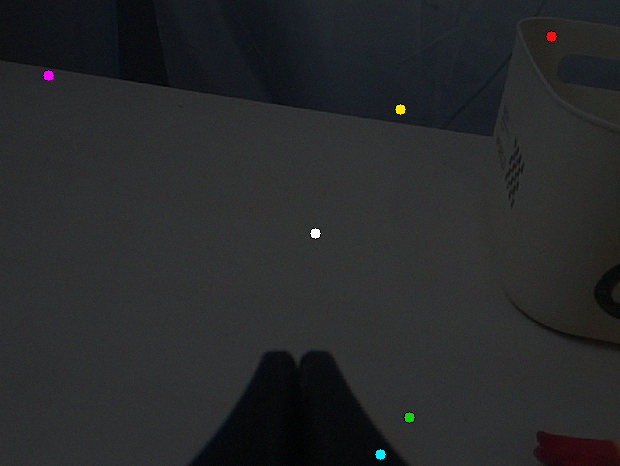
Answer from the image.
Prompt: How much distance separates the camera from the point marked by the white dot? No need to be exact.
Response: About 50 cm.

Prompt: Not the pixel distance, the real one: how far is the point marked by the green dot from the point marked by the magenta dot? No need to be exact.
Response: Somewhere around 55 cm.

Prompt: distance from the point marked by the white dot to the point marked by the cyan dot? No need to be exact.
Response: My estimate is 42 cm.

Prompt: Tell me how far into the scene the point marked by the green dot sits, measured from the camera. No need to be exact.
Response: 36 cm or so.

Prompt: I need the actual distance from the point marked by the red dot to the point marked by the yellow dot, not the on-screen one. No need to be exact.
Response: Around 32 cm.

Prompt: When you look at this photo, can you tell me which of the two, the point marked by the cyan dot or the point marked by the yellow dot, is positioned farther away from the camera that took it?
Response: I'd go with the point marked by the yellow dot.

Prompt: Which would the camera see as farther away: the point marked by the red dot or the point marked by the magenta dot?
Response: The point marked by the magenta dot, by depth.

